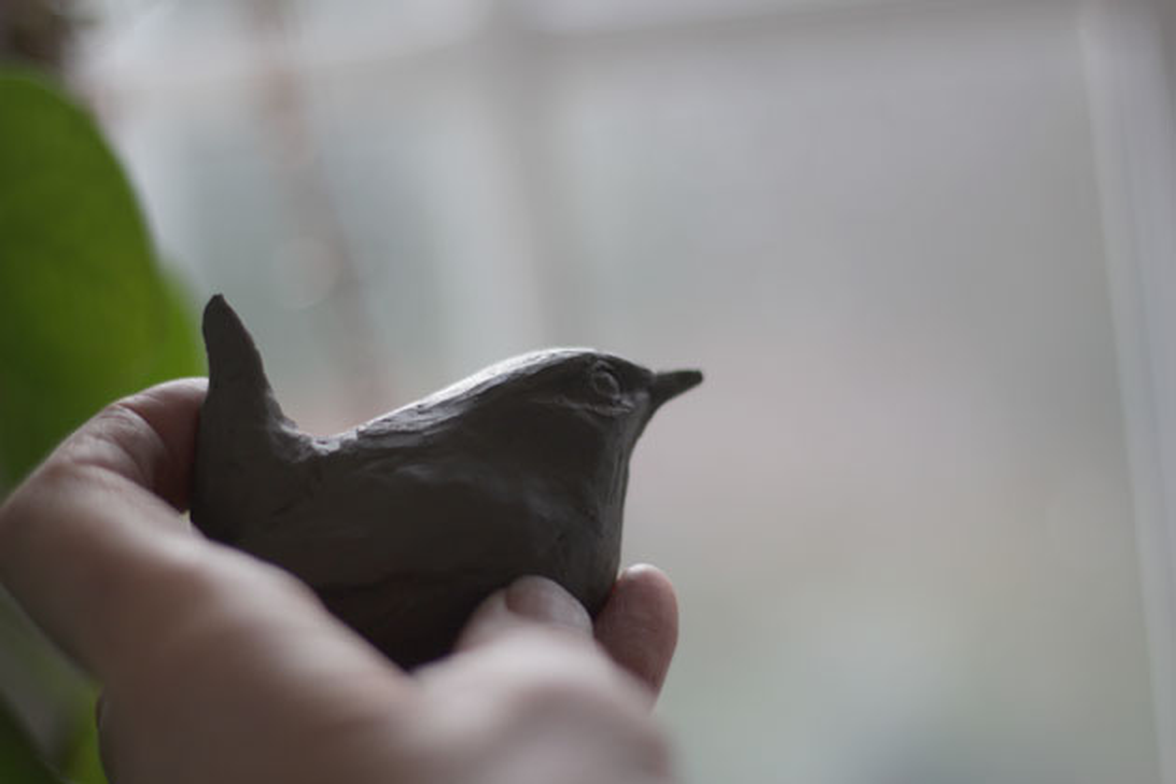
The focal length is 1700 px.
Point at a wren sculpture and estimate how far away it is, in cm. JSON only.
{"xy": [428, 484], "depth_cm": 28.9}
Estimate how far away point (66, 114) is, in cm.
38.8
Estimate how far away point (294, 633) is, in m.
0.244
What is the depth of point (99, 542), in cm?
26.7
